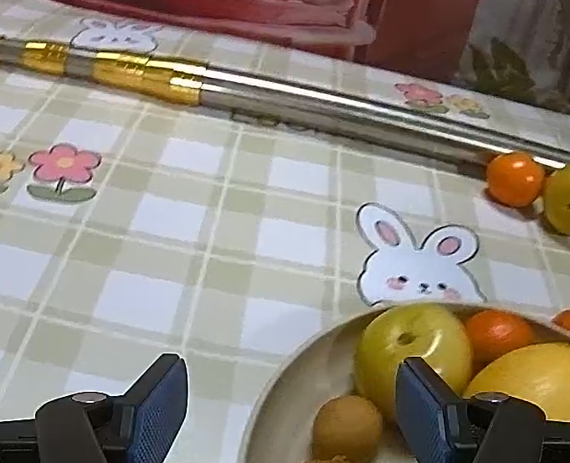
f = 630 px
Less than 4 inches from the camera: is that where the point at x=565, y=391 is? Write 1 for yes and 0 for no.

0

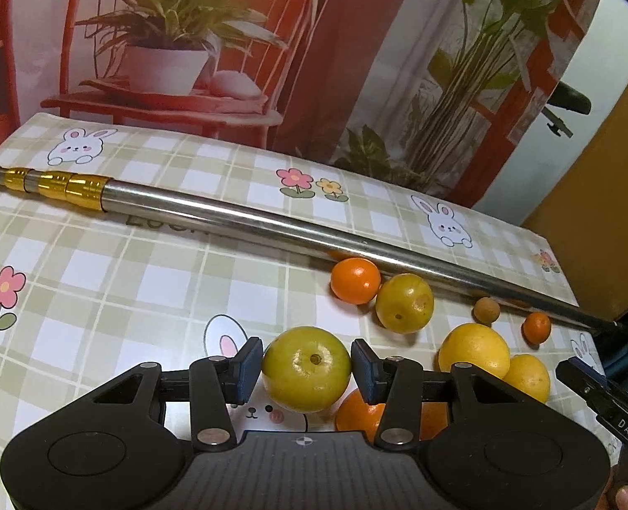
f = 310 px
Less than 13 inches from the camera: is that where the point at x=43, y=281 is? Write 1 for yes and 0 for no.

1

